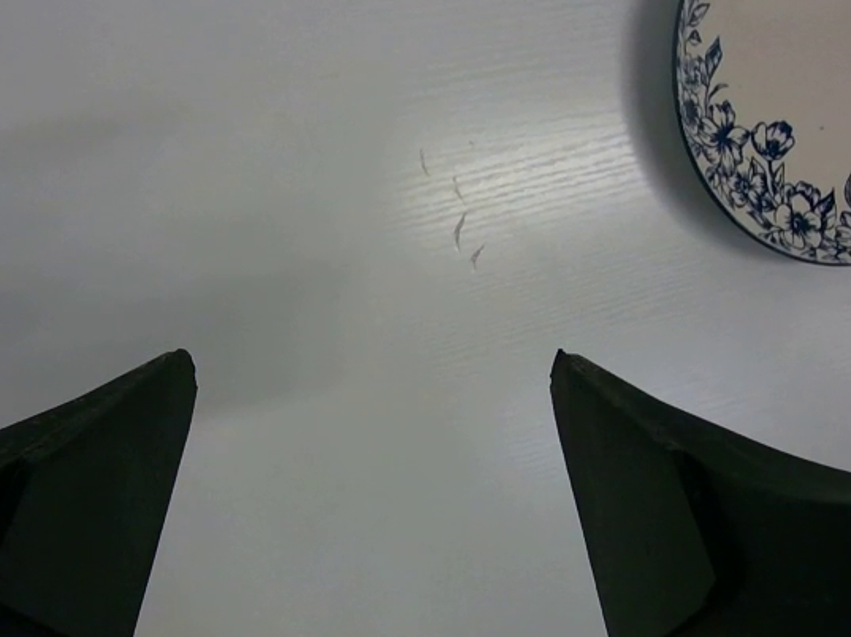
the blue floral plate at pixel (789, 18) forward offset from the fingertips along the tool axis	234mm.
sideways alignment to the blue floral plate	215mm right.
